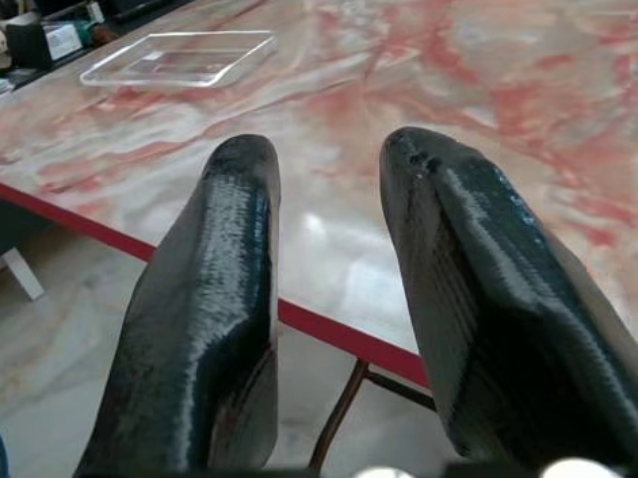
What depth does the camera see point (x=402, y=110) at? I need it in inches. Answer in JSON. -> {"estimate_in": 14.6}
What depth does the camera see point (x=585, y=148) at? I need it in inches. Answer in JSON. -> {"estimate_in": 11.5}
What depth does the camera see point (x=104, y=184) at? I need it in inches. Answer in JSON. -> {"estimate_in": 14.7}
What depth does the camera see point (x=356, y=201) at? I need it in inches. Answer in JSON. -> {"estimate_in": 11.5}
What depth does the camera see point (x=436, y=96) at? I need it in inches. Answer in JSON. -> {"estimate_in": 14.9}
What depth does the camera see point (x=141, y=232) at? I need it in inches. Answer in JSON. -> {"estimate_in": 12.3}
